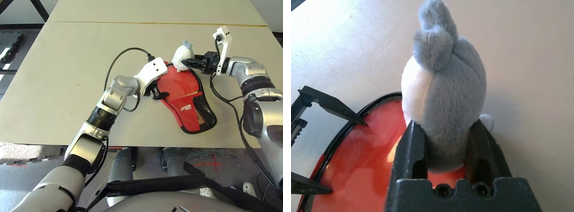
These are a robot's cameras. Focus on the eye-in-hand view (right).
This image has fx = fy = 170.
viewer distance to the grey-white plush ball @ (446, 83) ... 3.6 in
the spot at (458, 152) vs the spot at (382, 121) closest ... the spot at (458, 152)
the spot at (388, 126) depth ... 7.9 in
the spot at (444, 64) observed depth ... 3.6 in
